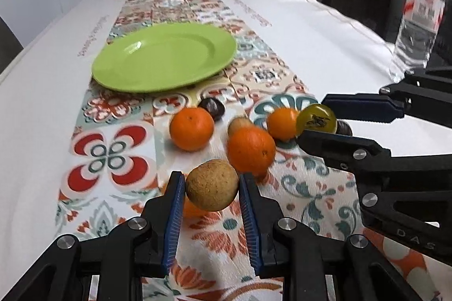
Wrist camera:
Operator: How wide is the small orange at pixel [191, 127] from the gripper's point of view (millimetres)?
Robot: Roughly 39 millimetres.
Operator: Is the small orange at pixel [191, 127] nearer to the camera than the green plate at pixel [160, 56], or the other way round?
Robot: Looks like the small orange.
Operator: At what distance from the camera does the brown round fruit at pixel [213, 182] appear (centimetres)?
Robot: I'd estimate 12.1 centimetres.
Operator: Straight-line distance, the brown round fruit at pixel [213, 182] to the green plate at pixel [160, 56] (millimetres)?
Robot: Roughly 285 millimetres.
